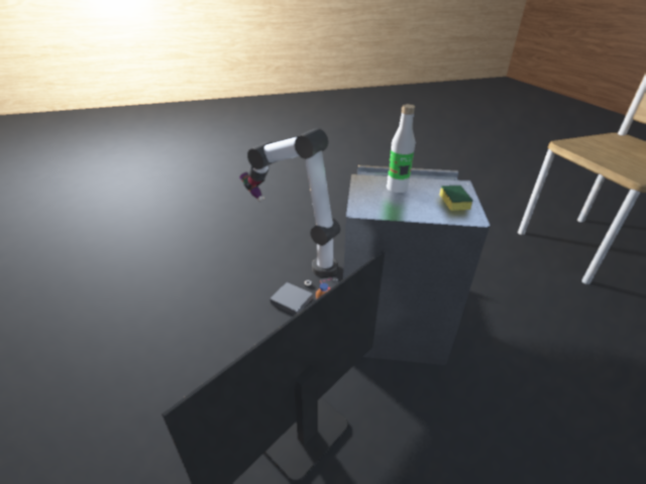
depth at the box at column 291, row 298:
146.5 centimetres.
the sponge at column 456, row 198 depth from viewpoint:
99.7 centimetres.
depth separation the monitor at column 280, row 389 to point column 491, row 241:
97.0 centimetres.
